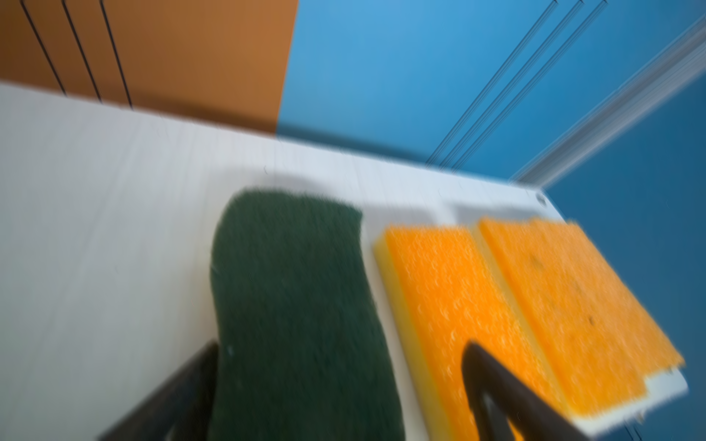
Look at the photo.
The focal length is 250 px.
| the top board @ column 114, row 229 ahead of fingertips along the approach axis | 3.8 centimeters |
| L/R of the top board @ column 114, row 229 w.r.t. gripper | Left |
